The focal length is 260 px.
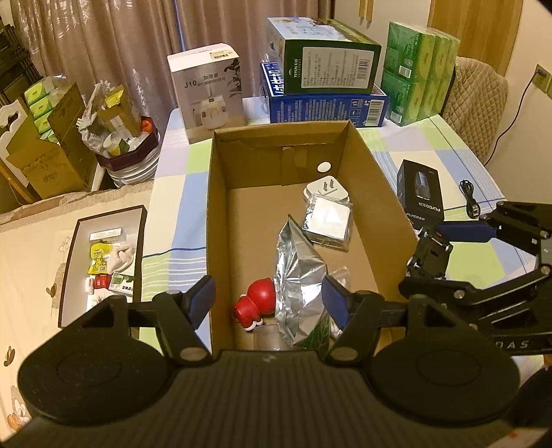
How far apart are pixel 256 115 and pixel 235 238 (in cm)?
34.7

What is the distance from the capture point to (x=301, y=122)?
0.36 m

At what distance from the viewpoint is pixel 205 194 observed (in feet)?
1.47

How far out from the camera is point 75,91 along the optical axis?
0.83 meters

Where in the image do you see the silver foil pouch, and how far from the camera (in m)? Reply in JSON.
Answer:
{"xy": [298, 276], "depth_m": 0.288}

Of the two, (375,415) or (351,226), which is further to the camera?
(351,226)

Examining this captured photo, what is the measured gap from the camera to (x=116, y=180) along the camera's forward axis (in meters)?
0.99

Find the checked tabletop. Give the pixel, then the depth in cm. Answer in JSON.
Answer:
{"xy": [434, 145], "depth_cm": 53.7}

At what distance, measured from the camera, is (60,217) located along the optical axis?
0.78 metres

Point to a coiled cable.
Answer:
(470, 198)

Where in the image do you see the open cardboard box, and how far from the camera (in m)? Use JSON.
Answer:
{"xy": [386, 193], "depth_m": 0.290}

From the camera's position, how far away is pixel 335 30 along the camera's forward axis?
44.7 cm

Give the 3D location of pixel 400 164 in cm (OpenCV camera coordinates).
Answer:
(28.0, -11.5, 49.2)

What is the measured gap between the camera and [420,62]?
17.16 inches

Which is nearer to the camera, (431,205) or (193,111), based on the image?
(431,205)

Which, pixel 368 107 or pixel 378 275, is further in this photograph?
pixel 368 107

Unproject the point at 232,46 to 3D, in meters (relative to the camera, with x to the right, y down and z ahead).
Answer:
(-0.206, -0.963, 1.195)

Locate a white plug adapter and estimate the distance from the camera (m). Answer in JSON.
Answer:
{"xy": [325, 188], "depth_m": 0.406}

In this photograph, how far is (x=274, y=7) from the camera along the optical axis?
1036mm

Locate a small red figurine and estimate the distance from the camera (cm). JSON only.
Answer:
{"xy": [255, 303], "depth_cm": 29.4}

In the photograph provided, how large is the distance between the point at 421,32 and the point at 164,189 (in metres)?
0.64

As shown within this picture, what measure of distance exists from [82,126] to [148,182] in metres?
0.39

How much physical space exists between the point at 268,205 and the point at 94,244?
606 mm
